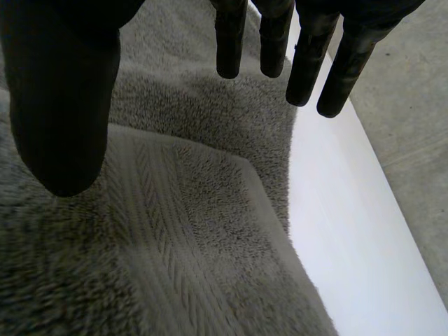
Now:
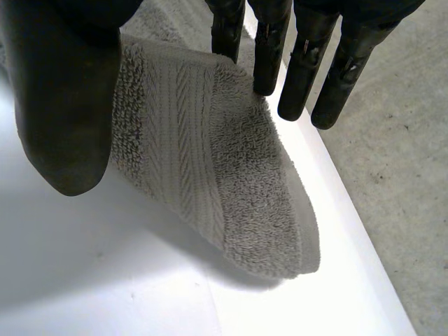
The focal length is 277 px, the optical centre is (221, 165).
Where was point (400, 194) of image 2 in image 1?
out of view
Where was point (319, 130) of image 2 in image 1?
[393, 187]
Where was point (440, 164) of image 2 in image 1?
out of view
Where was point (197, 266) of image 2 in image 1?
out of view
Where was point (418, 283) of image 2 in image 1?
out of view
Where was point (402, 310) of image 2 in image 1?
out of view
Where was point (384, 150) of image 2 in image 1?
out of view
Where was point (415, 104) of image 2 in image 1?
out of view
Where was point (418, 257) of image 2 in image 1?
out of view
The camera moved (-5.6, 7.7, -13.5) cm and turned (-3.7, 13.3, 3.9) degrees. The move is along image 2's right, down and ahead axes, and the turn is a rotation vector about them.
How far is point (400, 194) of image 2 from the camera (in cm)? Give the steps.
Same point in image 1: out of view, so can't triangulate
Depth ≈ 57.3 cm
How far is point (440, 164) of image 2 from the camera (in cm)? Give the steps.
Same point in image 1: out of view, so can't triangulate
Depth ≈ 53.7 cm
